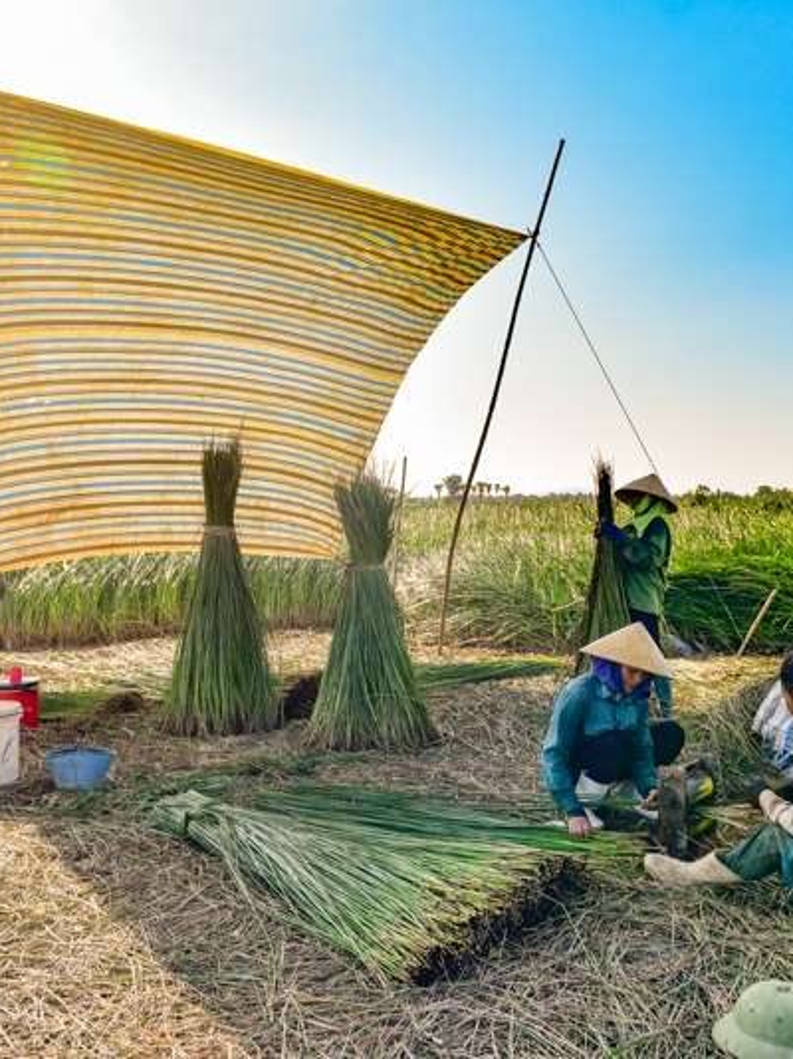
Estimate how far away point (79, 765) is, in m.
3.992
